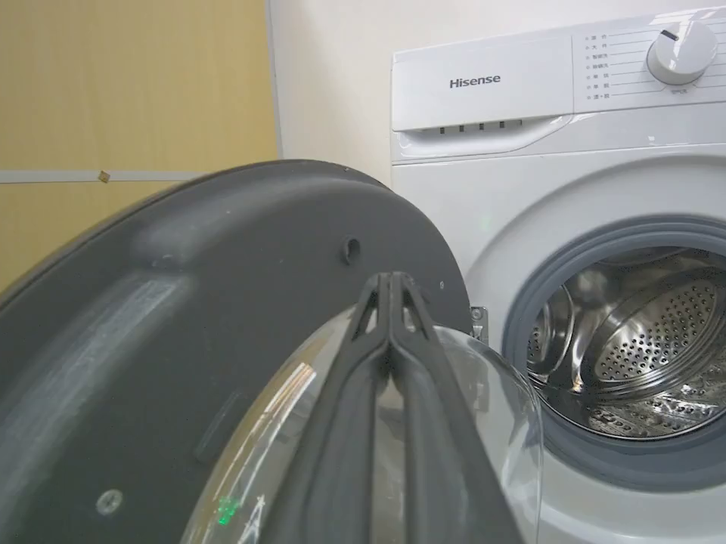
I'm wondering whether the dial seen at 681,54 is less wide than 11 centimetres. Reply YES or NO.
YES
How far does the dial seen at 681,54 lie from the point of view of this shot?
32.4 centimetres
